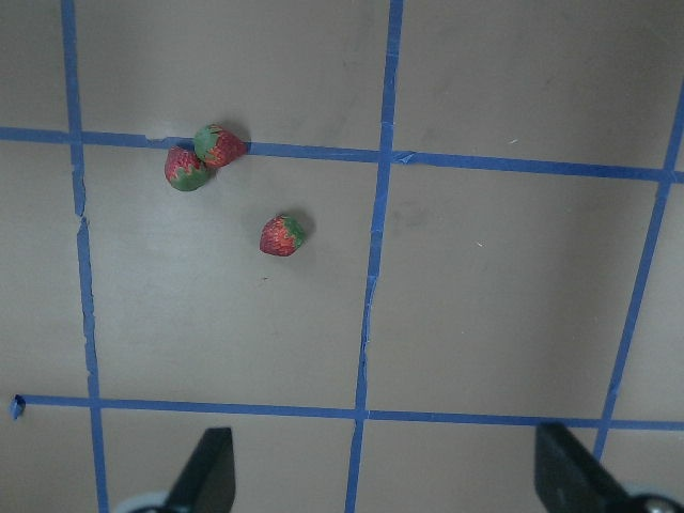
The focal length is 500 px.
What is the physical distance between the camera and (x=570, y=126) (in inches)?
15.50

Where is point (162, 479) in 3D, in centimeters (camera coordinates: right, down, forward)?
(-17.4, 21.3, 47.7)

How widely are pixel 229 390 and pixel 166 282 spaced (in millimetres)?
114

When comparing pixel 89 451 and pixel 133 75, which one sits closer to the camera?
pixel 133 75

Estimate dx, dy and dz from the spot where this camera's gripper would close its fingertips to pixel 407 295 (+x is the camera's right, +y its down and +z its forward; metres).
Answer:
(0.043, -0.025, 0.271)

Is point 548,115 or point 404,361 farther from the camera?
point 404,361

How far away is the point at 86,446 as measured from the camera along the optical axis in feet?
1.523

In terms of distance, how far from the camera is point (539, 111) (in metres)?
0.390

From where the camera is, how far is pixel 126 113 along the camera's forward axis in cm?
38.2

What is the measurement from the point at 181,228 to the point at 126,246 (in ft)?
0.159

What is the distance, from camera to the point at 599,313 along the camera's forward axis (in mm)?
441

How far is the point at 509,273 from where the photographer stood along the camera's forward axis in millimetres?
428

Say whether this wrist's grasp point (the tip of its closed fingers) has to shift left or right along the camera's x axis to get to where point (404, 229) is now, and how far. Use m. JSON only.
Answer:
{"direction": "right", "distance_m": 0.039}

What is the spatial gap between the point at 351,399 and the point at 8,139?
35.6 centimetres

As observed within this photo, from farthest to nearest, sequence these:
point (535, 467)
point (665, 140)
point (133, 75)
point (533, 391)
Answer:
point (533, 391) → point (665, 140) → point (133, 75) → point (535, 467)

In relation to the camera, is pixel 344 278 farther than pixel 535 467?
Yes

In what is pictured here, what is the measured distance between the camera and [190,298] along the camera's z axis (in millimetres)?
426

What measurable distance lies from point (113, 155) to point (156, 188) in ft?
0.133

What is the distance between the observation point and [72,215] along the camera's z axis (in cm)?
40.2

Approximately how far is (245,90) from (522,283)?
28.0 centimetres

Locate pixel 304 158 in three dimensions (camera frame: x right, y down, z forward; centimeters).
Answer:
(-3.2, -7.9, 39.6)

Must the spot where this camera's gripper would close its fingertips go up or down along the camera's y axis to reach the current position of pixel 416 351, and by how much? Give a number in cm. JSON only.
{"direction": "down", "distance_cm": 2.6}

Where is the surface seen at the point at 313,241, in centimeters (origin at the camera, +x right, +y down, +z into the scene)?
(-2.5, -1.4, 41.5)

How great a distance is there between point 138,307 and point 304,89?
0.230m

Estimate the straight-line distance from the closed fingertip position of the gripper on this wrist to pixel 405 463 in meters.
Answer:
0.352

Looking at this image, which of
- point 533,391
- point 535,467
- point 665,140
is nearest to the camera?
point 535,467

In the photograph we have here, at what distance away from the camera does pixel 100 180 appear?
0.396 m
